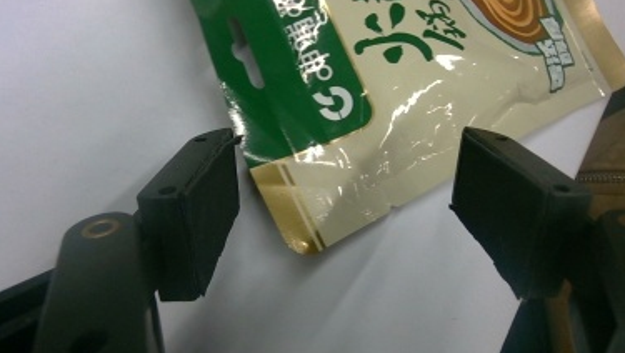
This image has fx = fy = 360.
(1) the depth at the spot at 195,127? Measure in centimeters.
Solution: 11.3 cm
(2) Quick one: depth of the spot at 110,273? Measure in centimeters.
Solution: 5.9 cm
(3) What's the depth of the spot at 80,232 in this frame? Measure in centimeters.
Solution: 6.9 cm
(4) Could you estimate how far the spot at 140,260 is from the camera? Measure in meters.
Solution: 0.062 m
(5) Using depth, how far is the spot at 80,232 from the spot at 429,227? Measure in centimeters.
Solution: 10.3 cm
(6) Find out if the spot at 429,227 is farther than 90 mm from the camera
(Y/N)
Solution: Y
